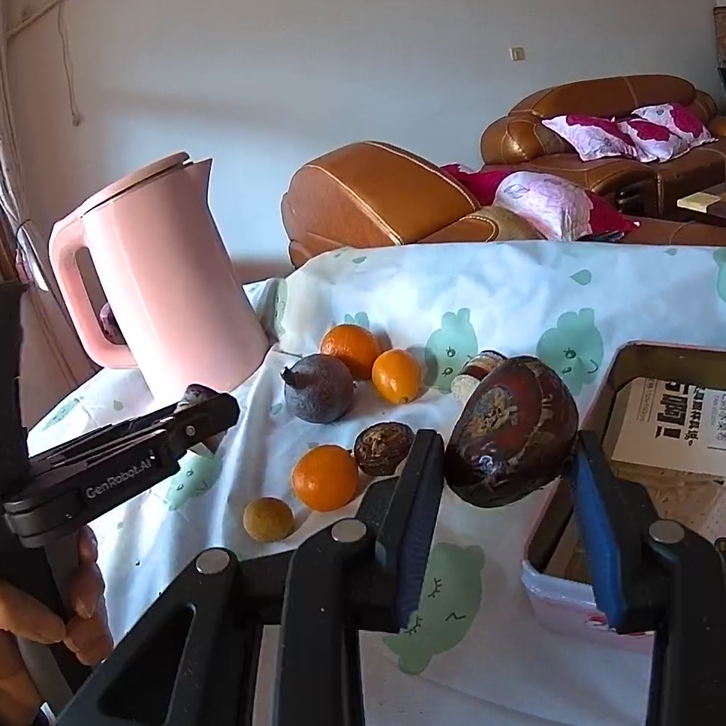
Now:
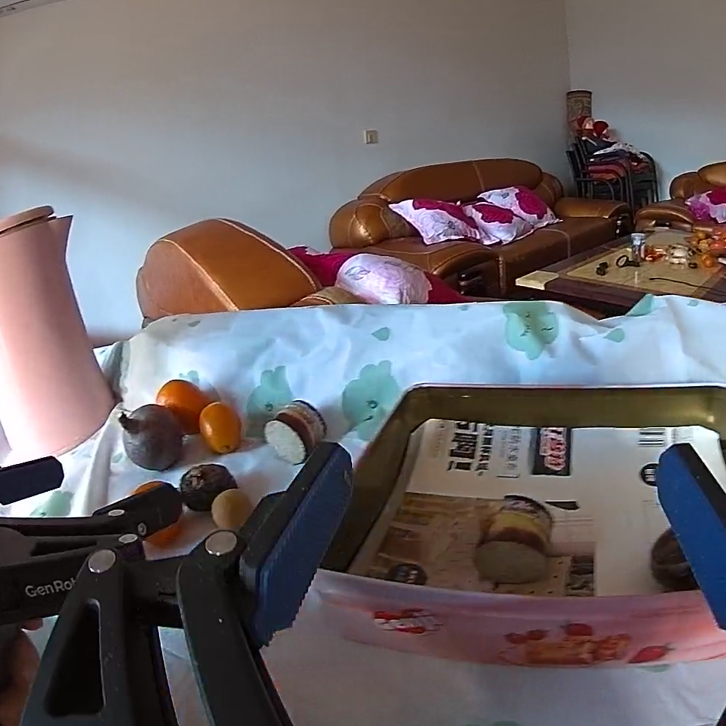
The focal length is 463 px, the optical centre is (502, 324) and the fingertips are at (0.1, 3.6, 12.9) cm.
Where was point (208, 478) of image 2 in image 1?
[389, 442]
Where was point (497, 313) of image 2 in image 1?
[708, 260]
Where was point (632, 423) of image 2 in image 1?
out of view
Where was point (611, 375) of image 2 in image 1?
out of view
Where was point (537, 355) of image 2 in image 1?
out of view
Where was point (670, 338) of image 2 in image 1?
out of view
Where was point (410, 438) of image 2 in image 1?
[615, 398]
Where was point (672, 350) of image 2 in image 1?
out of view
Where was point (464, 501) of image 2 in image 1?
[674, 475]
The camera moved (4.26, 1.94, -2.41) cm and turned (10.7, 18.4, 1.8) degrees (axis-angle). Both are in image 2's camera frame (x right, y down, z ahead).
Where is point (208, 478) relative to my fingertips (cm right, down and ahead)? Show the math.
In image 1: (389, 442)
Lens distortion: too large to triangulate
Estimated depth ≈ 22.5 cm
Right of the camera ≈ -17.6 cm
Down from the camera ≈ 9.2 cm
From the fingertips = (right, down, depth) - fingertips = (-17.6, 9.2, 22.5) - (0.1, 3.6, 12.9) = (-17.7, 5.6, 9.6) cm
If I closed now, would that point be between the fingertips? no
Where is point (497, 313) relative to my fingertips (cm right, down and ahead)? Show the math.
In image 1: (708, 260)
Lens distortion: too large to triangulate
Estimated depth ≈ 33.6 cm
Right of the camera = (x - centre x) × depth / focal length = (497 - 502) × 33.6 / 463 = -0.4 cm
Down from the camera = (y - centre y) × depth / focal length = (313 - 324) × 33.6 / 463 = -0.8 cm
From the fingertips = (right, down, depth) - fingertips = (-0.4, -0.8, 33.6) - (0.1, 3.6, 12.9) = (-0.5, -4.4, 20.7) cm
If I closed now, would that point be between the fingertips? no
